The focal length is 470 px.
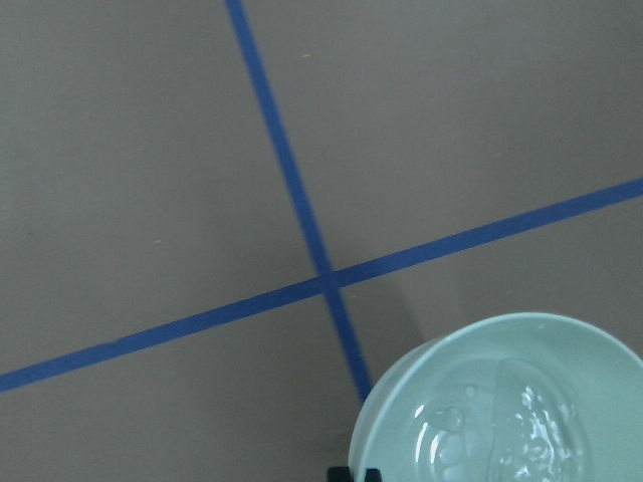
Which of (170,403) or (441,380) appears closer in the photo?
(441,380)

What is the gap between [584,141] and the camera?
0.868ft

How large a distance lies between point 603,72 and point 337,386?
0.774 ft

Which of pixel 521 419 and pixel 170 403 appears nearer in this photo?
pixel 521 419

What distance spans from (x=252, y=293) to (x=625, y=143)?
230 millimetres

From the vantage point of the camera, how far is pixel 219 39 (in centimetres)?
28.5

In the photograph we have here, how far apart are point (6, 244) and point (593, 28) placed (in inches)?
14.79

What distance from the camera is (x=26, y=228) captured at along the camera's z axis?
29.0 cm

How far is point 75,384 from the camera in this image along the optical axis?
28.2 centimetres

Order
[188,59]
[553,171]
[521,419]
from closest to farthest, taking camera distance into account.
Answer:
[521,419]
[553,171]
[188,59]

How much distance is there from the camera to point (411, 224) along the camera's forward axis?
0.270 meters

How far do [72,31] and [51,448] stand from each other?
259 mm

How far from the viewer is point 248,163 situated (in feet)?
0.917

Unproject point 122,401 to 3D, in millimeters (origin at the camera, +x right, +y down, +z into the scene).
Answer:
(-120, 95, 279)

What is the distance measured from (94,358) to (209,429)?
0.268 feet

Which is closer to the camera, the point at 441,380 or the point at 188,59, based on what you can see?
the point at 441,380

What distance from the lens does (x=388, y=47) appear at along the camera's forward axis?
276mm

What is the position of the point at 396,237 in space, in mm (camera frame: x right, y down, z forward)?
(43, -3, 270)

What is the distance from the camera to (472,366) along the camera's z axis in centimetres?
21.8

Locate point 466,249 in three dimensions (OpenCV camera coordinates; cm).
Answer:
(8.3, 0.4, 26.7)

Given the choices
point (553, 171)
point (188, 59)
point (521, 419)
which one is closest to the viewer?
point (521, 419)

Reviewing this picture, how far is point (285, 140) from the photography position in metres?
0.279

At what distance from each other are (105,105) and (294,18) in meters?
0.128
